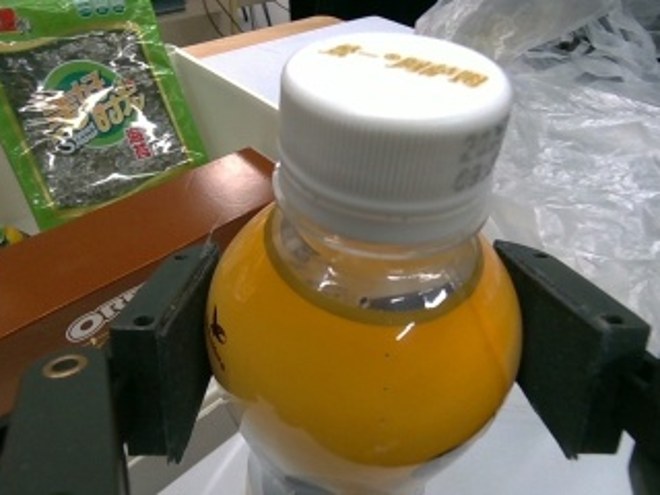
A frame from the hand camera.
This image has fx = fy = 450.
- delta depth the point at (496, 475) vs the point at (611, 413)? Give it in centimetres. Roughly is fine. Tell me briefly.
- Just about 11 centimetres.
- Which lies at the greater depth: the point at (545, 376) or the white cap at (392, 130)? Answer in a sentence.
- That would be the point at (545, 376).
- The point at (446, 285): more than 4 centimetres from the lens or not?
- yep
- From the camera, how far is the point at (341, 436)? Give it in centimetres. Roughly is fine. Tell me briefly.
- Looks like 8 centimetres.
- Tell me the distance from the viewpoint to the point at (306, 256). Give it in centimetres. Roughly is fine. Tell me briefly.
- About 7 centimetres.
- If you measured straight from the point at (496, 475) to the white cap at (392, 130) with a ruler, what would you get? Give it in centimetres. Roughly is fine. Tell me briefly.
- Just about 19 centimetres.
